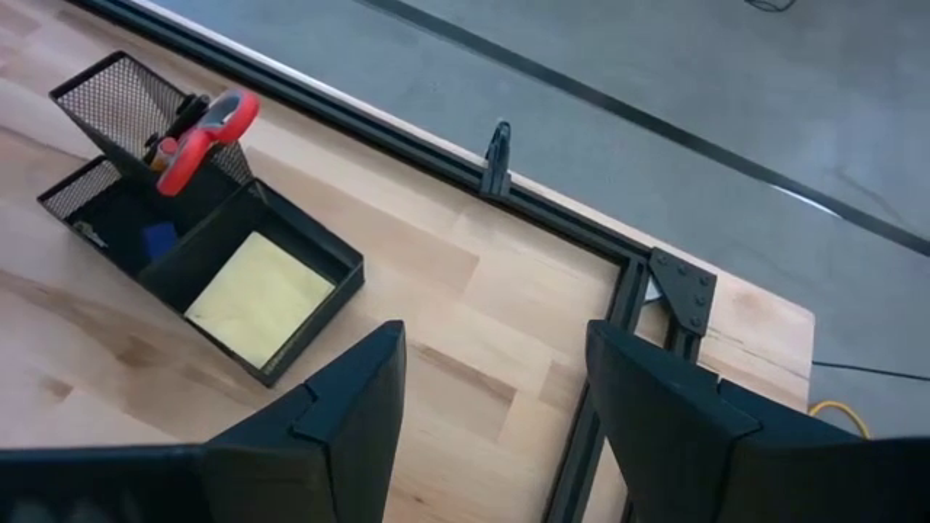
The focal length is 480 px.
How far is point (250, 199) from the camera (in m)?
0.371
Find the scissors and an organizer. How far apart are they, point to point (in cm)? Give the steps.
Scissors: at (205, 132), depth ≈ 25.5 cm
Organizer: at (121, 102), depth ≈ 34.0 cm
Offset across the image ≈ 11.8 cm
Depth offset = 34.0 − 25.5 = 8.5 cm
Total distance = √(offset across the image² + depth offset²) = √(11.8² + 8.5²) = 14.5 cm
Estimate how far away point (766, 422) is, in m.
0.062
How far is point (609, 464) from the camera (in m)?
0.348
